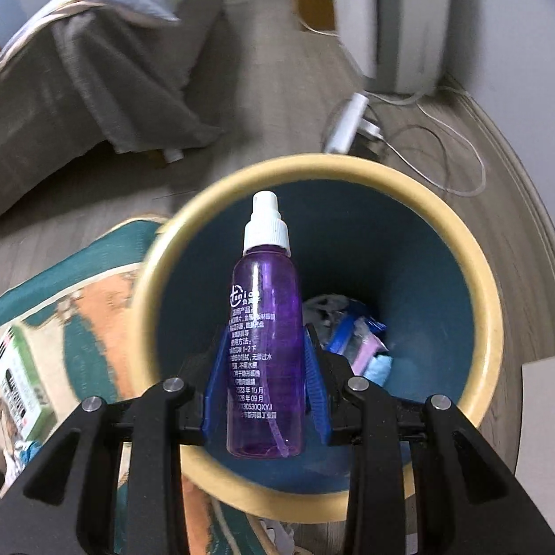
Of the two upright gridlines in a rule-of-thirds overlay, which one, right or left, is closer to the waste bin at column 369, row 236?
right

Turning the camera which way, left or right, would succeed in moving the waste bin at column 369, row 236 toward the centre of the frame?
right

